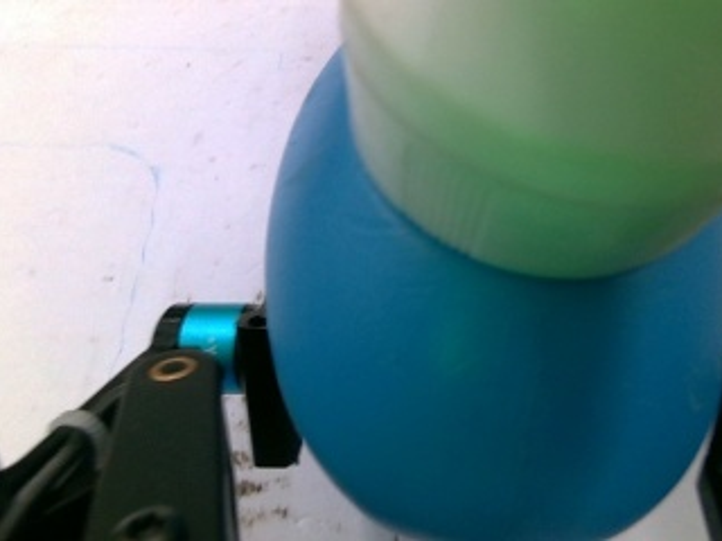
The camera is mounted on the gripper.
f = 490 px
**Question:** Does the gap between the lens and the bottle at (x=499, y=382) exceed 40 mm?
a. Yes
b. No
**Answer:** a

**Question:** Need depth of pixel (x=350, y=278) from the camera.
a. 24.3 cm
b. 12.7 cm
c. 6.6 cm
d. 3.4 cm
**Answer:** c

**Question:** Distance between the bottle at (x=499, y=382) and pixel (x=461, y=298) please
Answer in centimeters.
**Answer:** 1.2 cm

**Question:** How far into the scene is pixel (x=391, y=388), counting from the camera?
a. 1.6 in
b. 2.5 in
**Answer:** b

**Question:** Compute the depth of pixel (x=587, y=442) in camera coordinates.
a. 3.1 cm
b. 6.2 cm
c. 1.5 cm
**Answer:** b

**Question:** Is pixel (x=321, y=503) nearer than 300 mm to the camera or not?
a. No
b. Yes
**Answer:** b

